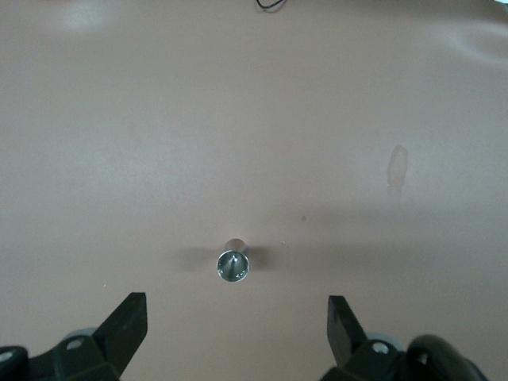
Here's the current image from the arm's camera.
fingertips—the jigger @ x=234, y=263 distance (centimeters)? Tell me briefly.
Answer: Around 31cm to the jigger @ x=234, y=263.
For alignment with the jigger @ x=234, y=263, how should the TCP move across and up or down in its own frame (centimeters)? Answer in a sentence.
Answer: Move 2cm to the left and 7cm down.
